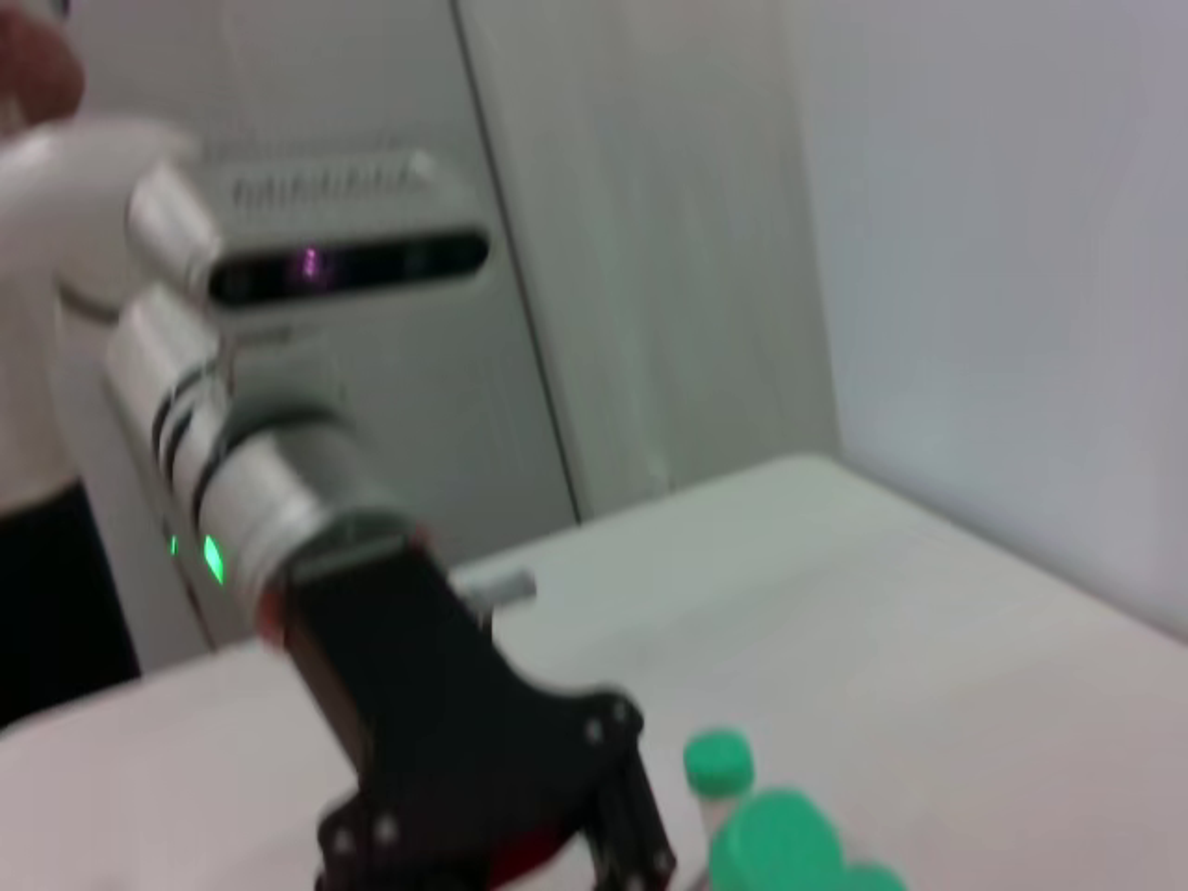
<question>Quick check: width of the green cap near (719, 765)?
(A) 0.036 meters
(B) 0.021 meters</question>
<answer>(B) 0.021 meters</answer>
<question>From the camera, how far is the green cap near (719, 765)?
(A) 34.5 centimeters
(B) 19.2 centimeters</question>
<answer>(A) 34.5 centimeters</answer>
